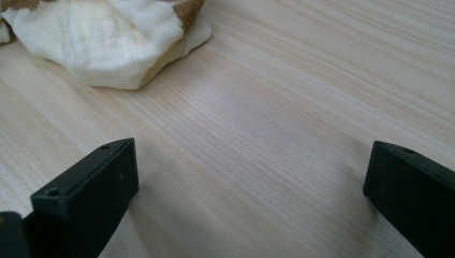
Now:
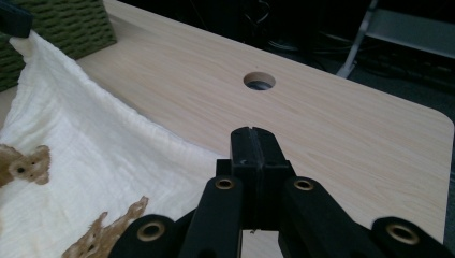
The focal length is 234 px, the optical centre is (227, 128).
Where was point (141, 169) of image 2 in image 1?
out of view
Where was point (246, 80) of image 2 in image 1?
out of view
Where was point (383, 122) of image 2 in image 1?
out of view
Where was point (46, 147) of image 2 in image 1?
out of view
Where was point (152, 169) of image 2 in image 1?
out of view
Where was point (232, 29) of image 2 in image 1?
out of view
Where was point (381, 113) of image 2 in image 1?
out of view
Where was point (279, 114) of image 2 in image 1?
out of view
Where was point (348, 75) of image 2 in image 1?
out of view
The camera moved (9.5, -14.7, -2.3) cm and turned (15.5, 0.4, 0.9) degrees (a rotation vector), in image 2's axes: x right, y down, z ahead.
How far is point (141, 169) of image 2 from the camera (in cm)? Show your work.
Match in image 1: out of view, so can't triangulate
Depth ≈ 22.4 cm
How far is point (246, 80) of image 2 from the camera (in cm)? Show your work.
Match in image 1: out of view, so can't triangulate
Depth ≈ 37.2 cm
